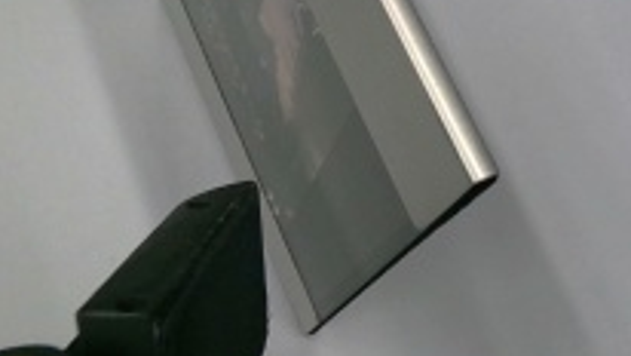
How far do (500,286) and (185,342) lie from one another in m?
0.207

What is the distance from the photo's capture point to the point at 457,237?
0.874 feet

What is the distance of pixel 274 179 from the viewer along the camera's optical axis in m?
0.244

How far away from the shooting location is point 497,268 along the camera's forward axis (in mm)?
263

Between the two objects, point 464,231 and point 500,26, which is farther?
point 500,26

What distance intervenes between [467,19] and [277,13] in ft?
0.435

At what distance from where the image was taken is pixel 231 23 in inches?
9.27

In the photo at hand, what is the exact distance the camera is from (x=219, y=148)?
27.8 centimetres

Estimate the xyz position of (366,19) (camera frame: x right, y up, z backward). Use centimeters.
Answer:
(1.1, 3.4, -14.3)

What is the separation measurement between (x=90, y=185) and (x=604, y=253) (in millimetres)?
209

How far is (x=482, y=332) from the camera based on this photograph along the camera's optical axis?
0.256 meters

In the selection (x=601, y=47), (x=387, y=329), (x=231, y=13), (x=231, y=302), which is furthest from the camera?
(x=601, y=47)

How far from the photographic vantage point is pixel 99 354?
0.233ft

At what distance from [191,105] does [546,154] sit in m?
0.151

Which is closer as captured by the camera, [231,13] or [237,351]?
[237,351]

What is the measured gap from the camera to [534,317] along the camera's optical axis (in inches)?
10.12

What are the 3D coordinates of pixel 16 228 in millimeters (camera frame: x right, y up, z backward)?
(-110, -19, -270)

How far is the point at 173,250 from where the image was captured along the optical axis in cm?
8.3

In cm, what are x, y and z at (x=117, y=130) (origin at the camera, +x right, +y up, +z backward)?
(-7.7, 1.9, -28.1)

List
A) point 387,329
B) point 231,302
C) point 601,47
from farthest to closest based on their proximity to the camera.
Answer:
point 601,47, point 387,329, point 231,302

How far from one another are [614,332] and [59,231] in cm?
22.0

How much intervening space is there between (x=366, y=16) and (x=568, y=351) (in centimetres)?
17.6

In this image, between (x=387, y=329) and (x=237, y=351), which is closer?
(x=237, y=351)
